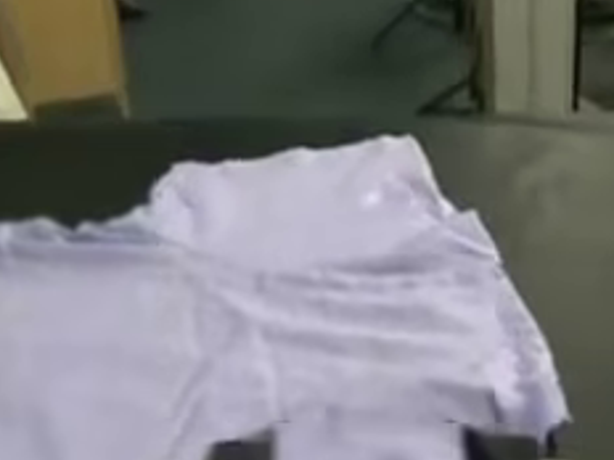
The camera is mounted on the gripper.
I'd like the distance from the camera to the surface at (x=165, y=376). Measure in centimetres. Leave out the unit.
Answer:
35.8
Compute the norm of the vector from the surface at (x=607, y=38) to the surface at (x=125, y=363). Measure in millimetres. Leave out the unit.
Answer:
3106
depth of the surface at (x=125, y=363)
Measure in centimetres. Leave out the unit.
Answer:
36.8
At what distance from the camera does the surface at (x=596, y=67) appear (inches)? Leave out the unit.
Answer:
115.0
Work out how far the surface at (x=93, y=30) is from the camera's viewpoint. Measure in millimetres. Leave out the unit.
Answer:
2692
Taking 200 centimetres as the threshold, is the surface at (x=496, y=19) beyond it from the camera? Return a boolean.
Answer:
False
